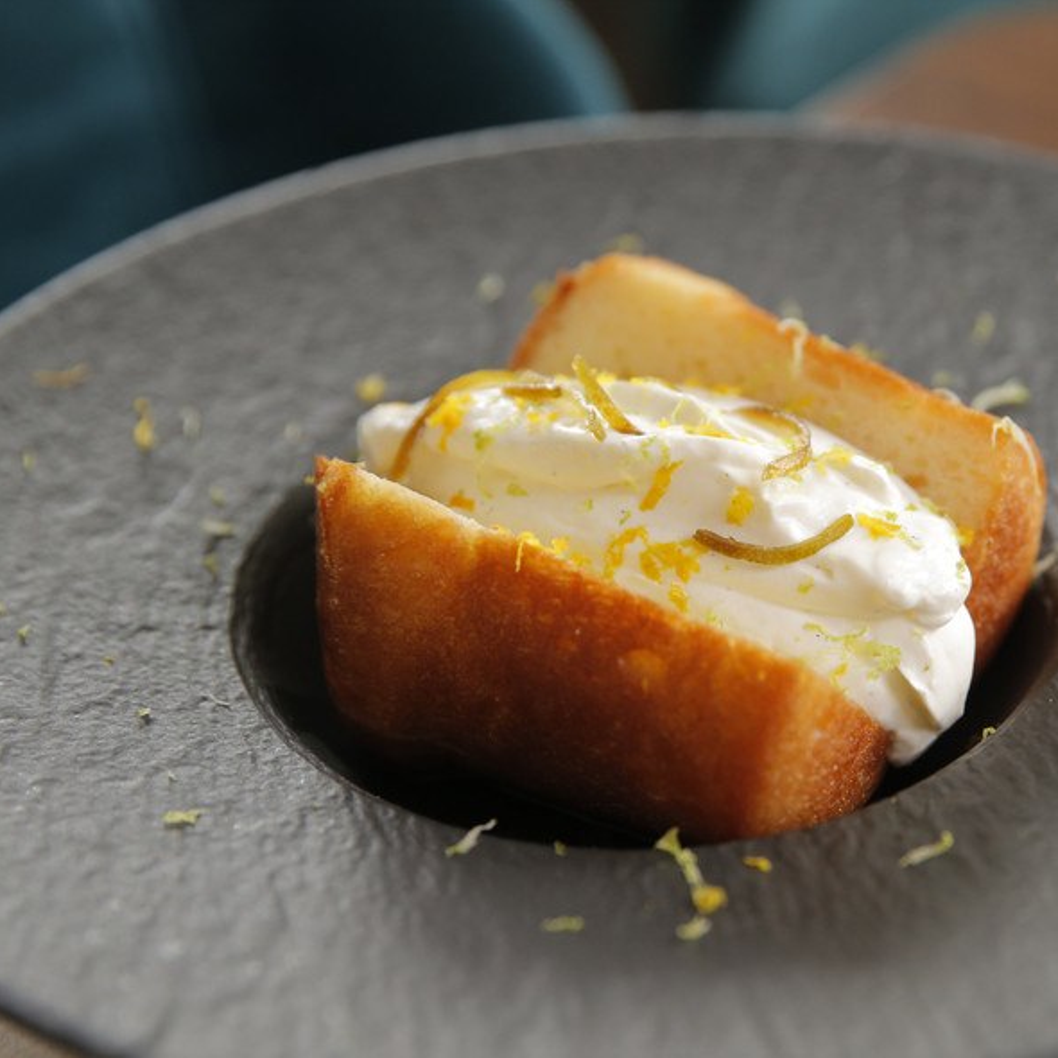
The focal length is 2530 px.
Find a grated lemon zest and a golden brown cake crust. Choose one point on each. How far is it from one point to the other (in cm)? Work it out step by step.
Grated lemon zest: pixel (693, 877), depth ≈ 31.9 cm
Golden brown cake crust: pixel (569, 675), depth ≈ 34.4 cm
Offset in the image plane ≈ 3.0 cm
Depth offset = 34.4 − 31.9 = 2.5 cm
Distance = √(offset in the image plane² + depth offset²) = √(3.0² + 2.5²) = 3.9 cm
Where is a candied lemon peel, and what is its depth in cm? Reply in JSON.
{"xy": [775, 551], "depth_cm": 34.4}
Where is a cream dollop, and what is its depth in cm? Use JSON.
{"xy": [719, 490], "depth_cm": 35.1}
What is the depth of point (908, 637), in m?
0.345
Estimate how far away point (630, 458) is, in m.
0.355
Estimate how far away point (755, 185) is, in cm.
47.6
